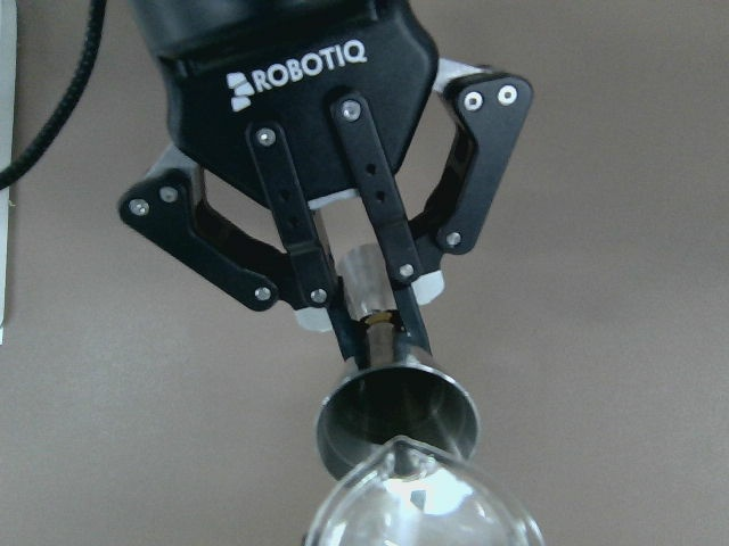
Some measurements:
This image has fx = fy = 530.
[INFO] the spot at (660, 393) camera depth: 33 centimeters.
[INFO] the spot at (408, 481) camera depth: 16 centimeters.
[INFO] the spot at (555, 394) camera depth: 34 centimeters.
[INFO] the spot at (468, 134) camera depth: 17 centimeters.
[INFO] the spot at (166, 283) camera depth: 37 centimeters.
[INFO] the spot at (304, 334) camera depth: 36 centimeters.
